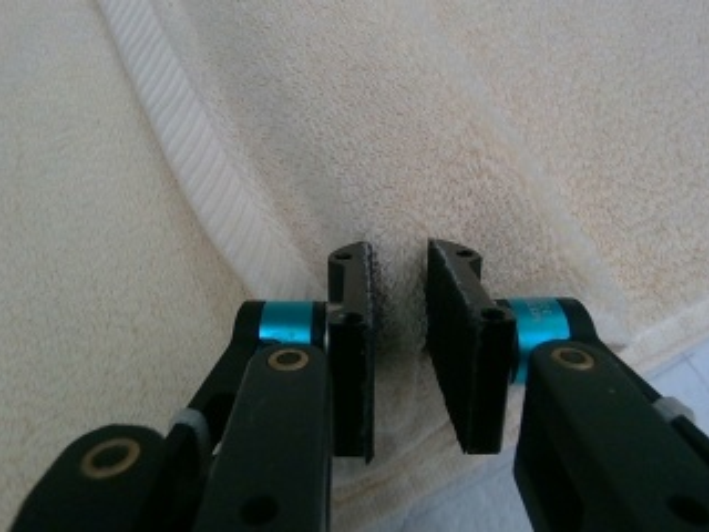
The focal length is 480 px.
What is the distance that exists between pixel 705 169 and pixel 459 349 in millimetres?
114

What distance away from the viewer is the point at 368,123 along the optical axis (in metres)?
0.134

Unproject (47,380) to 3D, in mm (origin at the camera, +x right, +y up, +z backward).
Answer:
(-64, -24, -100)

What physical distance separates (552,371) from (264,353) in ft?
0.132

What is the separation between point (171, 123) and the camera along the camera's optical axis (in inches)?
5.38

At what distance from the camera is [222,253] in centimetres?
11.6

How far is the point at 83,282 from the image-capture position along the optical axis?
4.48 inches

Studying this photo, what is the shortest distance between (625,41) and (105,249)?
6.94 inches

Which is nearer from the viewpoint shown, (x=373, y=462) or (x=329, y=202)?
(x=373, y=462)

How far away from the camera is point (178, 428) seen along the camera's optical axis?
0.061 m

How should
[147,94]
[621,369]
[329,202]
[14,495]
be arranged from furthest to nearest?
1. [147,94]
2. [329,202]
3. [14,495]
4. [621,369]

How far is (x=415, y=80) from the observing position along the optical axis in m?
0.144

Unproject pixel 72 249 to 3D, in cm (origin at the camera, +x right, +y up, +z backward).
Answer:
(-7.1, 0.4, -11.9)

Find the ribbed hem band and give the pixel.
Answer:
(202, 167)

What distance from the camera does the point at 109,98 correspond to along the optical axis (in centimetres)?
14.9

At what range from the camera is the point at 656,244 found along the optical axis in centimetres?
12.0

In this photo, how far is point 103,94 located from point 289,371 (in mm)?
128

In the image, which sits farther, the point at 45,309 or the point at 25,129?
the point at 25,129
